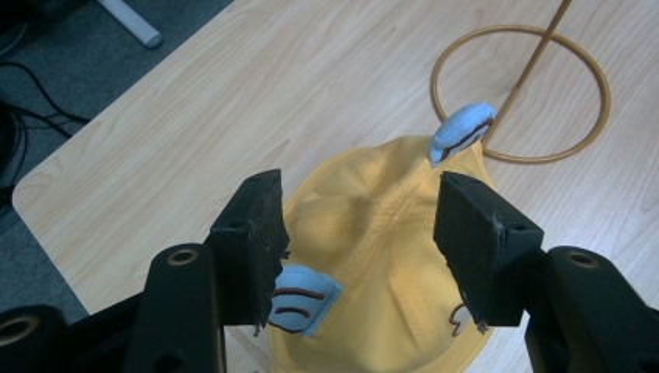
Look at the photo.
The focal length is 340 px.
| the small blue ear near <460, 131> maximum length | 1.5 inches |
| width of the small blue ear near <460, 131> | 0.7 inches |
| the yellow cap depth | 6.8 inches |
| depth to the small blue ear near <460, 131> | 6.3 inches |
